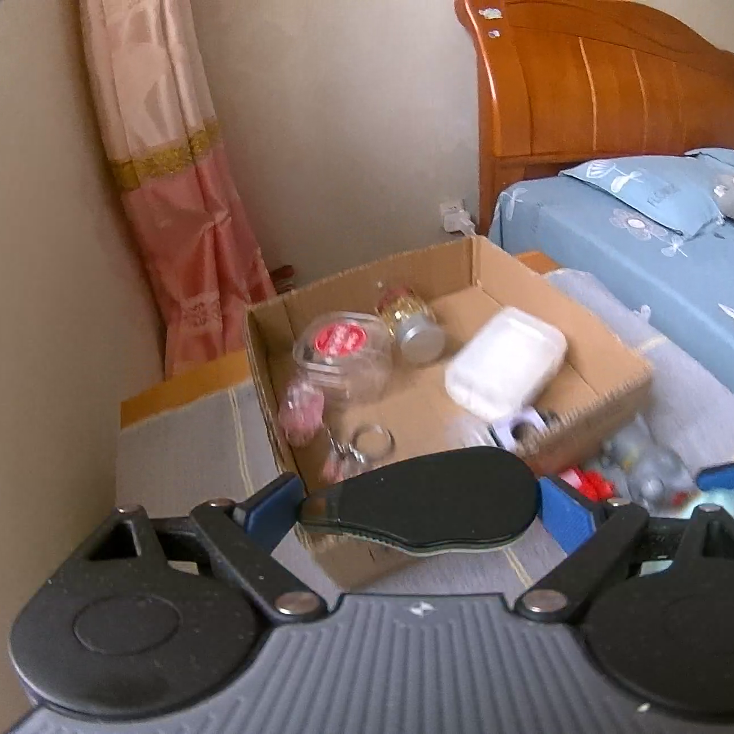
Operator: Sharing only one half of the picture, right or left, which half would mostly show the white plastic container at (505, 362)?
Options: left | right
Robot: right
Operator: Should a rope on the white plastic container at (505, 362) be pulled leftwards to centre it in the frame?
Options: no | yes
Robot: yes
